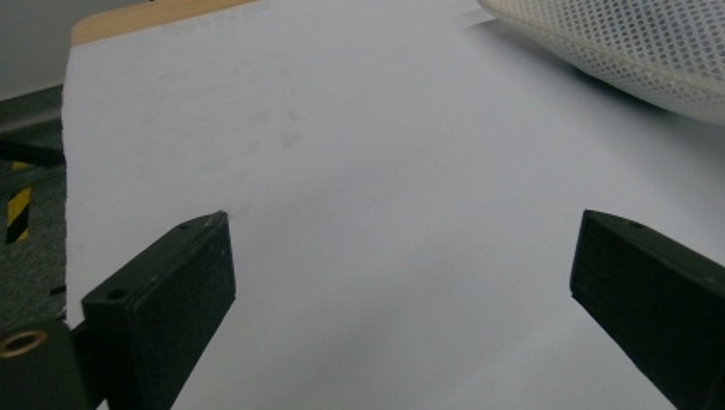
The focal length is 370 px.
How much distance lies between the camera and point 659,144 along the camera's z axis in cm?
20.3

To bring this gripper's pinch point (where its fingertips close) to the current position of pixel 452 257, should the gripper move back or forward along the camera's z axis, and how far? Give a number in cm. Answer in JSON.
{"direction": "forward", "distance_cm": 5.4}

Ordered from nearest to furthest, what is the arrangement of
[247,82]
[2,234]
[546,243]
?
[546,243] → [247,82] → [2,234]

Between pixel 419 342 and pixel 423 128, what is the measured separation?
123 millimetres

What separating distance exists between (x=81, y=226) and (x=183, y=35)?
186 mm

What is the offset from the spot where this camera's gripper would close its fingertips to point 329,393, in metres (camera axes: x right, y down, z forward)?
(-0.022, 0.062, 0.023)

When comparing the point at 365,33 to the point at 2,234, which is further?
the point at 2,234

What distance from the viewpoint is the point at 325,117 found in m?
0.228

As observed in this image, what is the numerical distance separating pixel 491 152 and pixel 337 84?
0.363ft

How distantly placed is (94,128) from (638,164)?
321 mm

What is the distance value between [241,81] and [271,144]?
0.230 ft

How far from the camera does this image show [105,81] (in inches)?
10.51

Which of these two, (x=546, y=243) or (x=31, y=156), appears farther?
(x=31, y=156)

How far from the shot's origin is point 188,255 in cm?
7.5

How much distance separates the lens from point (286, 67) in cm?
26.3

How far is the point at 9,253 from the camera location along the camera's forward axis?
36.66 inches

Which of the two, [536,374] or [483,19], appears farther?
[483,19]

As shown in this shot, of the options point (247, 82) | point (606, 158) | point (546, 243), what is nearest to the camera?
point (546, 243)

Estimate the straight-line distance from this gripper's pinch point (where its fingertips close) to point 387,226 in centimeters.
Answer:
6.5

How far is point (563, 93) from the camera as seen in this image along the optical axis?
23.1cm

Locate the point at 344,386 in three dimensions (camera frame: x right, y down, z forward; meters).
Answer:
(-0.007, 0.068, 0.137)

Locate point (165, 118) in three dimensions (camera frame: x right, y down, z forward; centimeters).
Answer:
(-12.7, -5.6, 23.7)

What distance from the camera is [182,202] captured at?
19.5cm

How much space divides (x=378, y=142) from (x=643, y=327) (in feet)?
0.521

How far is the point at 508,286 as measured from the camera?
0.158m

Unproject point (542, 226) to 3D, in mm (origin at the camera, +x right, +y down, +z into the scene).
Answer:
(85, 10, 175)

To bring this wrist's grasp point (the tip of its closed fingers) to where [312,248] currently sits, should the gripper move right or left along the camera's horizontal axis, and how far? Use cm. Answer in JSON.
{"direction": "left", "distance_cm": 3.3}
